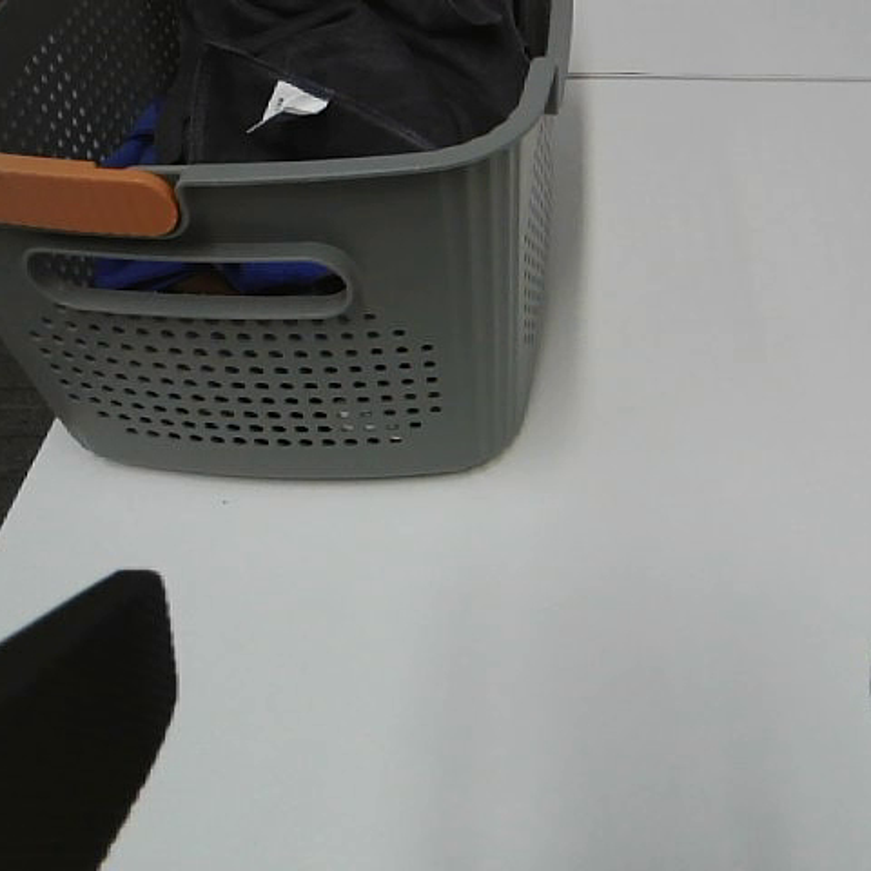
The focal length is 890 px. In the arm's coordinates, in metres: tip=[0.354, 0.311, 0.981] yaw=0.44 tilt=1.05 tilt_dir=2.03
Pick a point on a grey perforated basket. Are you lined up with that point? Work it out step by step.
Grey perforated basket: at (314, 380)
Where the gripper would land if lowered straight down: below the picture
Offset right in the picture: about -0.091 m
Offset up in the picture: about 0.196 m
Picture right, in the arm's axes = (cos(yaw), sin(yaw)) = (cos(0.44), sin(0.44)) = (0.905, 0.426)
Picture up, in the arm's axes = (-sin(yaw), cos(yaw)) = (-0.426, 0.905)
Move = offset right * picture right + offset up * picture up = -0.091 * (0.905, 0.426) + 0.196 * (-0.426, 0.905) = (-0.166, 0.139) m
Goal = tip + move = (0.354, 0.311) + (-0.166, 0.139) = (0.188, 0.450) m
Distance to move = sqrt((-0.166)^2 + 0.139^2) = 0.217 m
Lined up (within 0.02 m)? 0.217 >= 0.02, so no
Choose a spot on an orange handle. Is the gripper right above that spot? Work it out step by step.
Orange handle: at (57, 193)
Where the gripper would land if lowered straight down: below the picture
Offset right in the picture: about -0.156 m
Offset up in the picture: about 0.188 m
Picture right, in the arm's axes = (cos(yaw), sin(yaw)) = (cos(0.44), sin(0.44)) = (0.905, 0.426)
Picture up, in the arm's axes = (-sin(yaw), cos(yaw)) = (-0.426, 0.905)
Move = offset right * picture right + offset up * picture up = -0.156 * (0.905, 0.426) + 0.188 * (-0.426, 0.905) = (-0.221, 0.104) m
Goal = tip + move = (0.354, 0.311) + (-0.221, 0.104) = (0.133, 0.415) m
Distance to move = sqrt((-0.221)^2 + 0.104^2) = 0.244 m
Lined up (within 0.02 m)? 0.244 >= 0.02, so no
